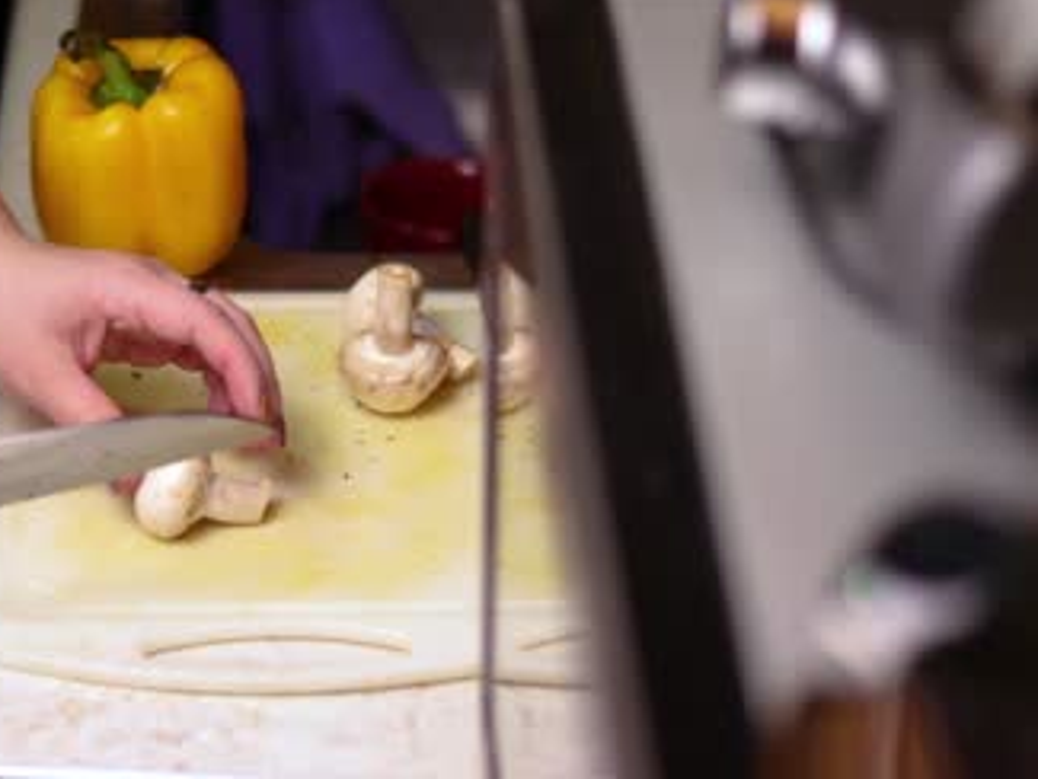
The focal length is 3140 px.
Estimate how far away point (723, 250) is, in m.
0.795
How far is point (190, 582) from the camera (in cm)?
115.5
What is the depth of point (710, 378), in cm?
77.3
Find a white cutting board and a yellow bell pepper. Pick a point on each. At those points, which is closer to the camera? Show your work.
White cutting board: at (308, 560), depth ≈ 116.3 cm
Yellow bell pepper: at (142, 148), depth ≈ 130.6 cm
Compare the depths: 116.3 < 130.6
Closer to the camera: white cutting board
